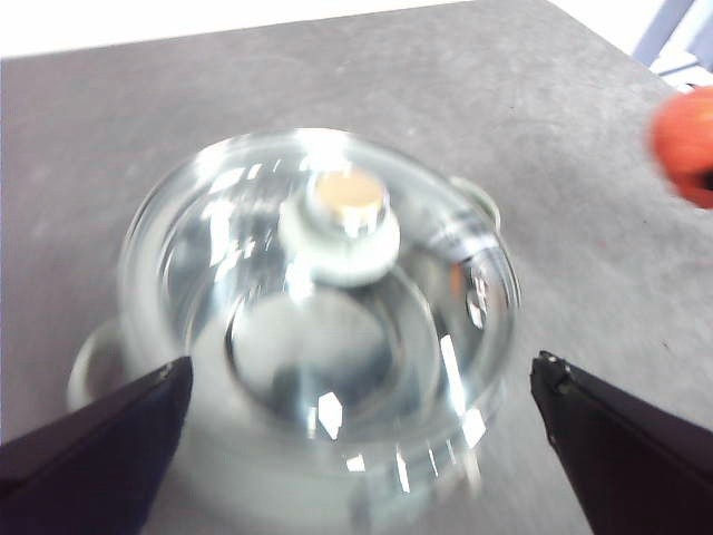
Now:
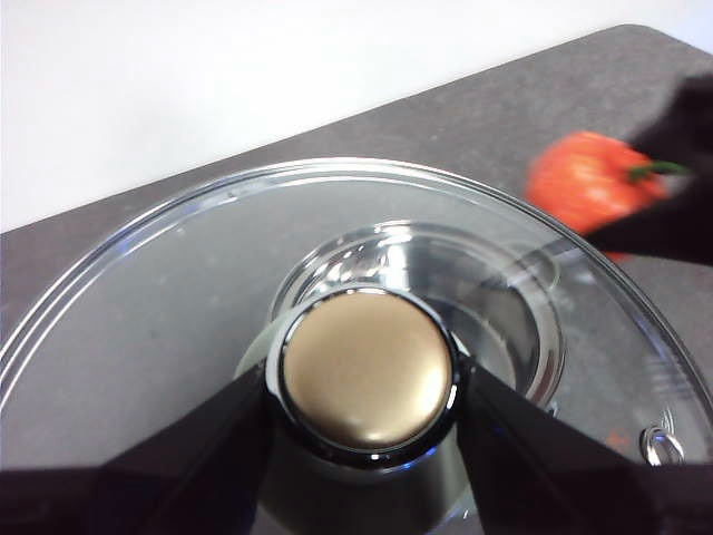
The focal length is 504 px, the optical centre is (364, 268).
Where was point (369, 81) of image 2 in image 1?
out of view
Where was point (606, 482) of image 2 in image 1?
on the gripper
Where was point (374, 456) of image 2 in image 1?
moved
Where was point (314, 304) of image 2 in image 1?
moved
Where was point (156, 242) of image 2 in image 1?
out of view
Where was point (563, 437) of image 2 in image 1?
on the gripper
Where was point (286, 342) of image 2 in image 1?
moved
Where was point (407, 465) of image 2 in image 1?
moved
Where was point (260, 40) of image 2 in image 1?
out of view
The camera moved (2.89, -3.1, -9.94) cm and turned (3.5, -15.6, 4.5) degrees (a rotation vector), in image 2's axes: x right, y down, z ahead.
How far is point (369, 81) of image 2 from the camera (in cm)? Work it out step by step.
Same point in image 1: out of view, so can't triangulate
Depth by eye ≈ 85.9 cm
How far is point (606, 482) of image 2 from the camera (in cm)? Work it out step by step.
Same point in image 1: it moves with the camera, so can't triangulate
Depth by eye ≈ 6.2 cm
